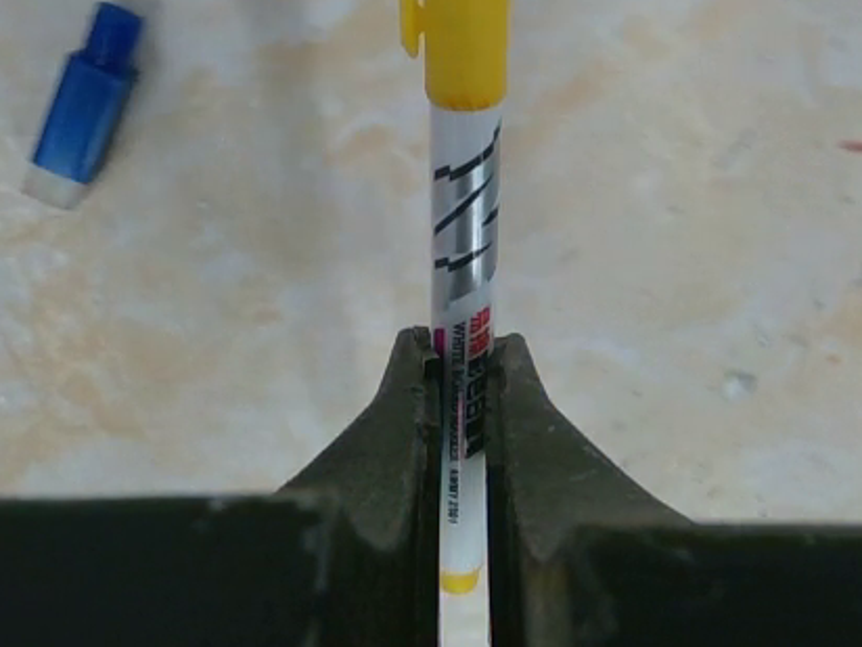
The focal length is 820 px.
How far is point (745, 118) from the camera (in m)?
0.187
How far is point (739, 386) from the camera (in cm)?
21.4
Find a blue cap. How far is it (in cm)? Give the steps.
Position in the image: (82, 122)
Edges: (61, 177), (123, 10)
Apparent size = √((123 - 61)² + (177 - 10)²) = 178 px
Real size ≈ 3.4 cm
Depth = focal length × real size / apparent size = 820 × 3.4 / 178 = 15.7 cm
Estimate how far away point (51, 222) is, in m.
0.172
